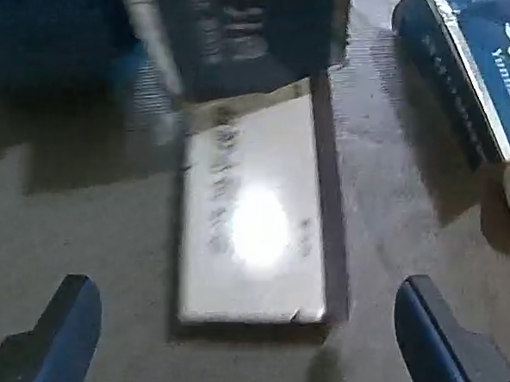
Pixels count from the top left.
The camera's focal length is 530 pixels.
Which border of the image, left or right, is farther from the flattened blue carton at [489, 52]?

left

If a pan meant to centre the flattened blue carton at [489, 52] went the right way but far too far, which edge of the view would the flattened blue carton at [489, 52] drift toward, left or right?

left

